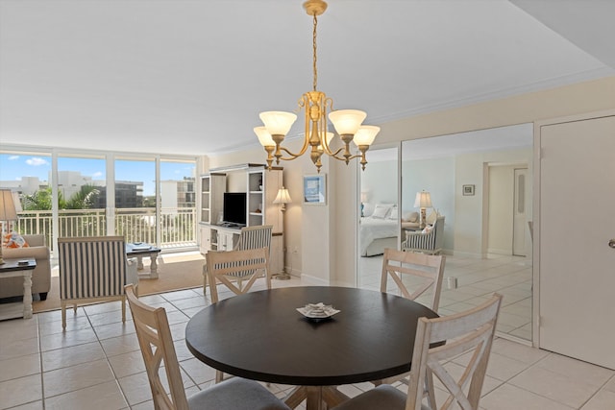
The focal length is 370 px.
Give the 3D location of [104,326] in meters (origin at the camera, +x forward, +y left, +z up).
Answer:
(3.79, 2.08, -1.25)

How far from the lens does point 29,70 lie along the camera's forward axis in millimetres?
2920

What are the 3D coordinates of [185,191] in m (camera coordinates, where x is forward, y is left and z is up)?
(8.81, 2.89, 0.32)

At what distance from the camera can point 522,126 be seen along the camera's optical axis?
3.39 m

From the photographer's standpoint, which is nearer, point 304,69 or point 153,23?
point 153,23

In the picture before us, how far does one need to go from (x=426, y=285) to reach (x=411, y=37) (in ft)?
5.19

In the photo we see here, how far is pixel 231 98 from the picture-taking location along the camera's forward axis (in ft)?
12.4

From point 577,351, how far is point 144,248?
217 inches

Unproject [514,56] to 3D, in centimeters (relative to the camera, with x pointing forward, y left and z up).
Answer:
(262, -147, 106)

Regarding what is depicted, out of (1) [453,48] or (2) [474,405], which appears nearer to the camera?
(2) [474,405]

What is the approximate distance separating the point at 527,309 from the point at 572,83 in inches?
79.3

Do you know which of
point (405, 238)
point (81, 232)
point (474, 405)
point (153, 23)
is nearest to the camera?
point (474, 405)

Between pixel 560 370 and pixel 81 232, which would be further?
pixel 81 232

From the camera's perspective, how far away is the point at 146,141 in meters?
6.66

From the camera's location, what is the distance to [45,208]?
23.8 feet

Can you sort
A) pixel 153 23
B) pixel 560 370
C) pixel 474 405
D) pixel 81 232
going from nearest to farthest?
pixel 474 405 < pixel 153 23 < pixel 560 370 < pixel 81 232

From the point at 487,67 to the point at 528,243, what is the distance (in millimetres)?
1647

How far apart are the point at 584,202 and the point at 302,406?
2.71 meters

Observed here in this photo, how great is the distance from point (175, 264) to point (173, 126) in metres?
2.88

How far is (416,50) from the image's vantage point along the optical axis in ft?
8.34

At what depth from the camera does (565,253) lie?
10.2 feet

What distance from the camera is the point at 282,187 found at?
6242mm

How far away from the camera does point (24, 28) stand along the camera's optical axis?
7.23 ft
